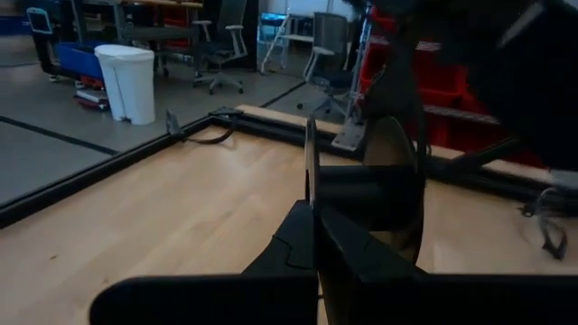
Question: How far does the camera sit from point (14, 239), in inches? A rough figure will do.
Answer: 13 inches, roughly.

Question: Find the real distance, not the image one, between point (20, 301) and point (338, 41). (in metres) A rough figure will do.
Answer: It comes to 3.27 metres.

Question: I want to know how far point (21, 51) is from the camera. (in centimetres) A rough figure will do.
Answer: I'd estimate 403 centimetres.

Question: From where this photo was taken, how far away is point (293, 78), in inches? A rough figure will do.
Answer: About 179 inches from the camera.

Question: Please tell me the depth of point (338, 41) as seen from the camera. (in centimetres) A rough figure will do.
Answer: About 310 centimetres from the camera.

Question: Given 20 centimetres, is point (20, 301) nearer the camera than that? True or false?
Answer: False.

